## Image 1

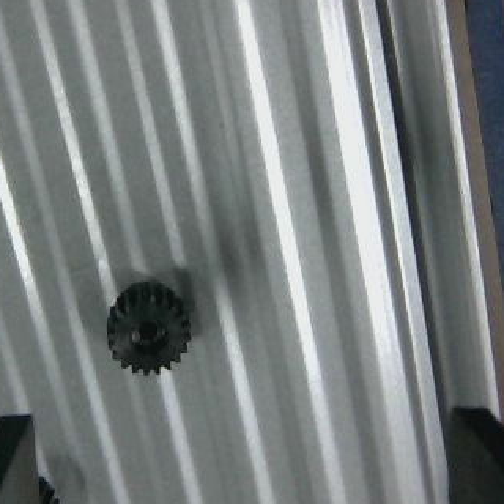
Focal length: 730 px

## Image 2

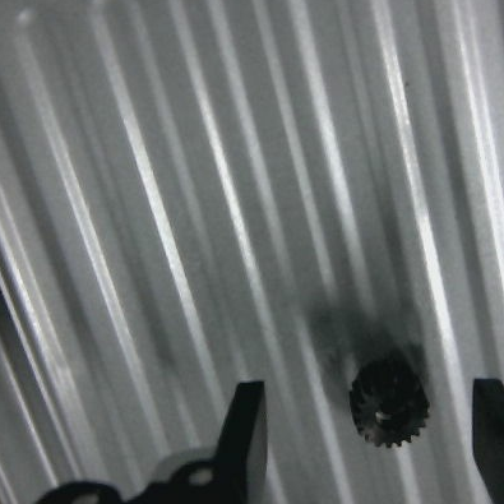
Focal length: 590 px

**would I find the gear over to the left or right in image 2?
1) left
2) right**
2

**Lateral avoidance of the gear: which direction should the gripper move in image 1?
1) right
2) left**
1

